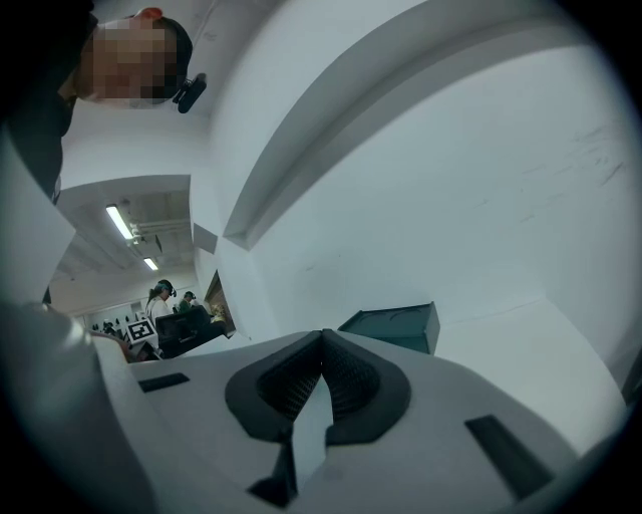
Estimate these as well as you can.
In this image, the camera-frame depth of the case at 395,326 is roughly thirty-two centimetres.
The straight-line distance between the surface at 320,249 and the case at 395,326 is thirty-seven centimetres.
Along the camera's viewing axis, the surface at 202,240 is one hundred three centimetres out.
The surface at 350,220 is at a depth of forty-seven centimetres.
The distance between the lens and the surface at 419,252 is thirty-five centimetres.
